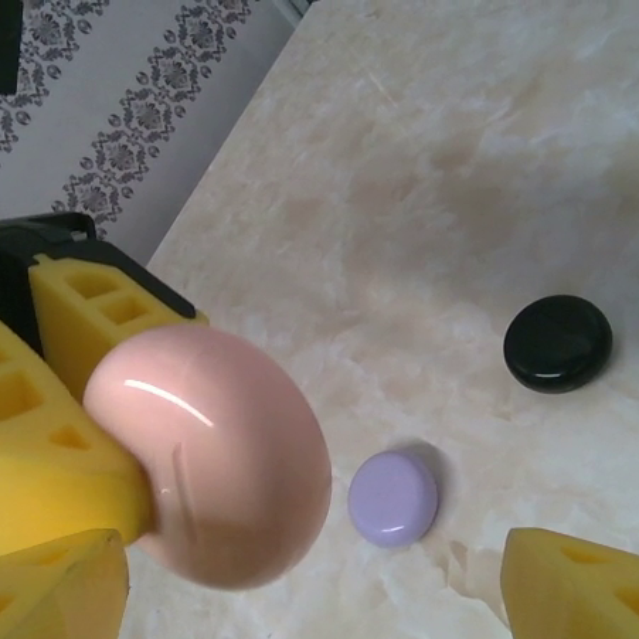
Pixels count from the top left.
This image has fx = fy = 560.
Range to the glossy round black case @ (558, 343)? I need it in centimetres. Around 25.6 cm
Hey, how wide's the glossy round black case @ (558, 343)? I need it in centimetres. Around 4.8 cm
